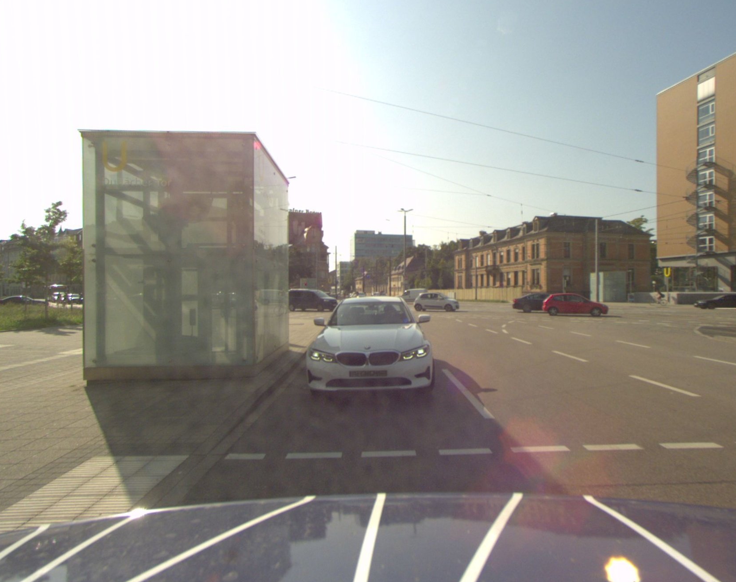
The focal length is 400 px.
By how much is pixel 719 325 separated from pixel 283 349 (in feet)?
67.0

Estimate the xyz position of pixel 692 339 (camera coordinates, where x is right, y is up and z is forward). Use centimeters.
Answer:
(1110, -167, 1340)

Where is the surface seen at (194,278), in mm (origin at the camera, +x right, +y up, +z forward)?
(-2881, 210, 6780)

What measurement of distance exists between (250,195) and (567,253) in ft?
215

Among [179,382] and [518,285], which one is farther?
[518,285]

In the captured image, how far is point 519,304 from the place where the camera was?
2917 centimetres

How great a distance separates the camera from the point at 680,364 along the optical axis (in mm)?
8523

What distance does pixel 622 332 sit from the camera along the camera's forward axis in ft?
51.8

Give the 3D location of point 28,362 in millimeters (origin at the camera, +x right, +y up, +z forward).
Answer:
(-8074, -1696, 9857)

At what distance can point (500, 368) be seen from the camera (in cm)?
826

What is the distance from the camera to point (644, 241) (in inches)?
2587

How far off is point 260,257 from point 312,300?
2661cm

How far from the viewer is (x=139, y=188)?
6.75m

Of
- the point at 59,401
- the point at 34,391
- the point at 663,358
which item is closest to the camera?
the point at 59,401

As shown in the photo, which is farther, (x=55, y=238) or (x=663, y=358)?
(x=55, y=238)

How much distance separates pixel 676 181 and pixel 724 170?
824 centimetres

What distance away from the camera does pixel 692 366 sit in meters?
8.33

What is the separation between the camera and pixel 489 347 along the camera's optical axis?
11171mm

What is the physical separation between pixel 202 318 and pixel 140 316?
3.26ft

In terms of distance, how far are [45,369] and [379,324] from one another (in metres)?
7.44

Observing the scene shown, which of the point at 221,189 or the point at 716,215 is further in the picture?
the point at 716,215

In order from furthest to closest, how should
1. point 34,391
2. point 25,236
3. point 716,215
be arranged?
point 716,215, point 25,236, point 34,391

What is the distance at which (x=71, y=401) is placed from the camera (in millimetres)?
6413
